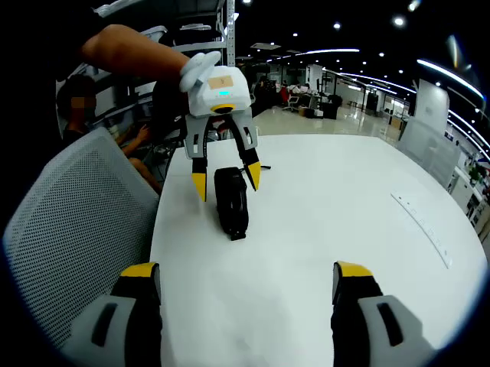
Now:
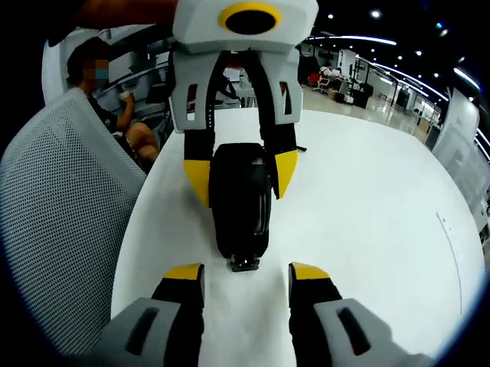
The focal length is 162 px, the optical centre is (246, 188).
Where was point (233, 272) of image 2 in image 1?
[231, 241]
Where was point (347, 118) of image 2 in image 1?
[308, 135]
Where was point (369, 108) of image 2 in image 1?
[339, 118]
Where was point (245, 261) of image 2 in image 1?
[237, 232]
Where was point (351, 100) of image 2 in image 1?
[320, 113]
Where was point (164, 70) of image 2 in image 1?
[148, 106]
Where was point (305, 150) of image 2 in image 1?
[269, 167]
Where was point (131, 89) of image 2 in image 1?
[118, 123]
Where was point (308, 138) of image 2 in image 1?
[272, 158]
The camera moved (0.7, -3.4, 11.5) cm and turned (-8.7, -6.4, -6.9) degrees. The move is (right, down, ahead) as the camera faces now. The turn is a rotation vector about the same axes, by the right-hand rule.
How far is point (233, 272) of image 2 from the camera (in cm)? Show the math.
Match in image 1: (231, 241)
Lens distortion: too large to triangulate
Estimated depth ≈ 13.4 cm
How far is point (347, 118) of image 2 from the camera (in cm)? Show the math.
Match in image 1: (308, 135)
Lens distortion: too large to triangulate
Estimated depth ≈ 45.1 cm
